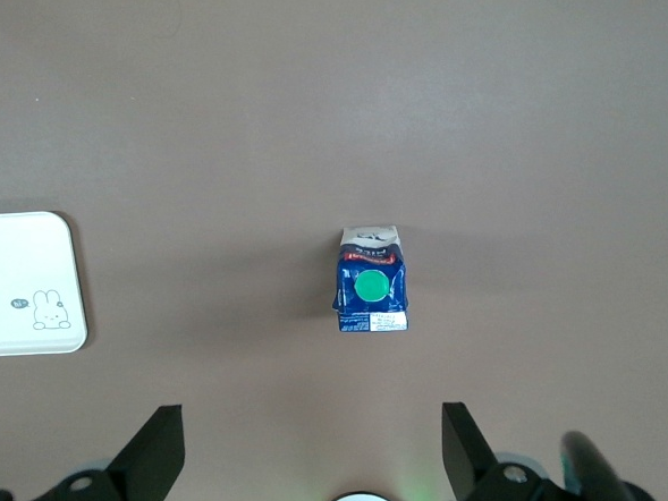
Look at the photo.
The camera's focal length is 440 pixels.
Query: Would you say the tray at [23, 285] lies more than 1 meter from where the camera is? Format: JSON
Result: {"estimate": false}
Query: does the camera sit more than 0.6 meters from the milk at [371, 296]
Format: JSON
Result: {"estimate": false}
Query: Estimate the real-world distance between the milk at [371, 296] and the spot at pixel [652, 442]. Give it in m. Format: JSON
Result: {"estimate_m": 0.584}
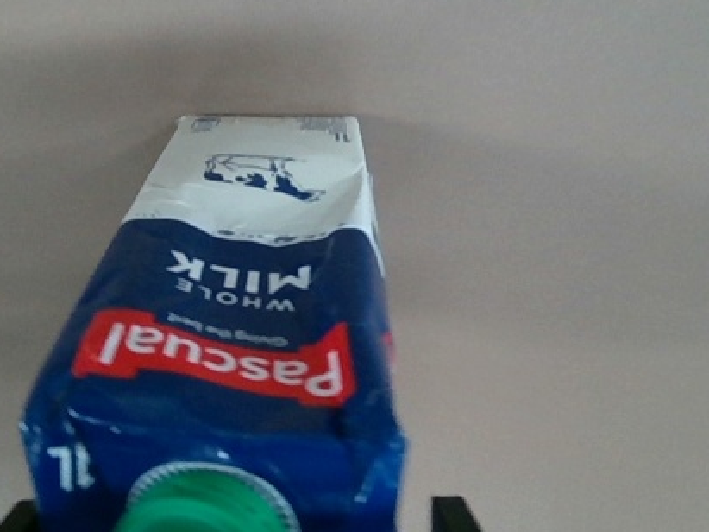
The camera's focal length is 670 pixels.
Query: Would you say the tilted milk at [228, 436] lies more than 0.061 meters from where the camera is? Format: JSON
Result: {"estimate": true}
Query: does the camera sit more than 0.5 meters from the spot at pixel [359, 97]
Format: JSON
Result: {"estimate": false}
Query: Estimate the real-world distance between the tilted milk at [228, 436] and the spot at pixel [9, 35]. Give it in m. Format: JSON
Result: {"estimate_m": 0.221}
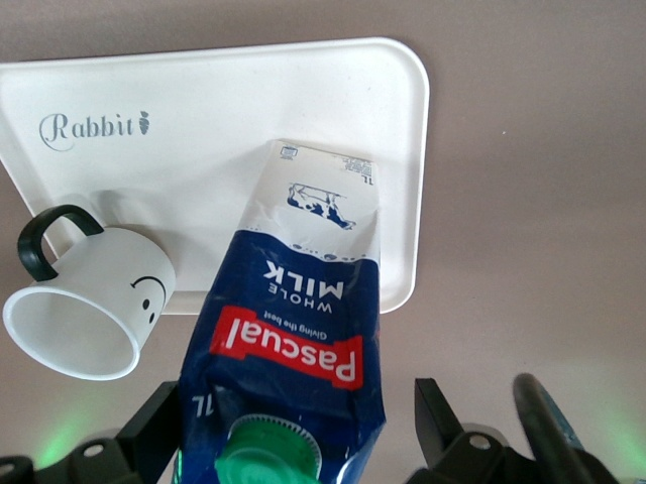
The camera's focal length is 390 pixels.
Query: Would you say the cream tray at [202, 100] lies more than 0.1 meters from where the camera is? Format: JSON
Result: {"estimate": true}
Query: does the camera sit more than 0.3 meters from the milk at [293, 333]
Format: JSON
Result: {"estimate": false}
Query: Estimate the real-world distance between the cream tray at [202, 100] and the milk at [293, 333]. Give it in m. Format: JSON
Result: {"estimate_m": 0.189}
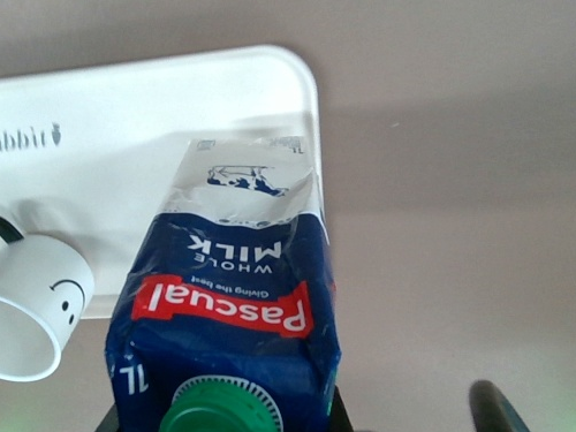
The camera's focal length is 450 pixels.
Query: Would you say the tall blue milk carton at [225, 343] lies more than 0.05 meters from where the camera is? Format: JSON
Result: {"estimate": true}
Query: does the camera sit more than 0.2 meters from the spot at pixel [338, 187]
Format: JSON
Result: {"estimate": true}
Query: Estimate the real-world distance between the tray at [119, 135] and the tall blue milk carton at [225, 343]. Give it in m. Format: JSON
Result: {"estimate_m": 0.264}
